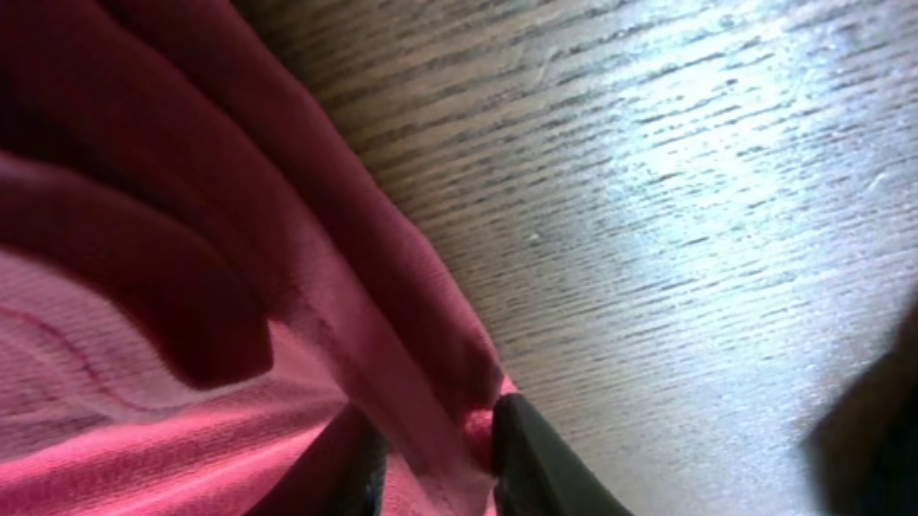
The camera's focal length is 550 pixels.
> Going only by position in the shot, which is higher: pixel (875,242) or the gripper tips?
pixel (875,242)
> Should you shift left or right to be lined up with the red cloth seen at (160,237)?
left
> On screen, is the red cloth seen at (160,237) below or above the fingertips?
above
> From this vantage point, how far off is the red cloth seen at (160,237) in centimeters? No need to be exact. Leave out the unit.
6
